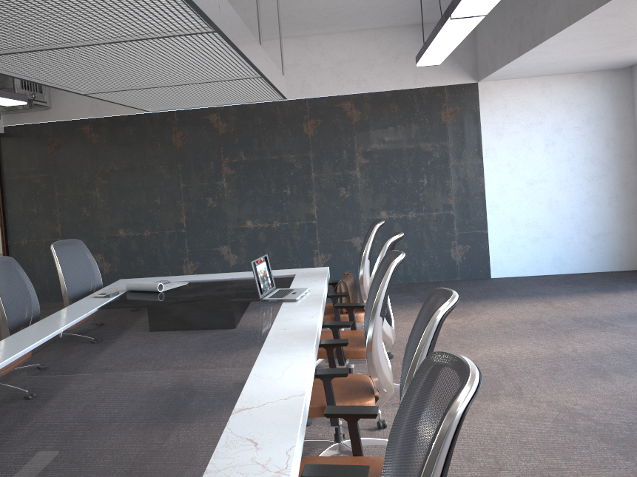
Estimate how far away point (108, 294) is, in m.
5.140
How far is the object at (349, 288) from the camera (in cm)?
531.2
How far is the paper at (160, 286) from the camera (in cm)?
538.4
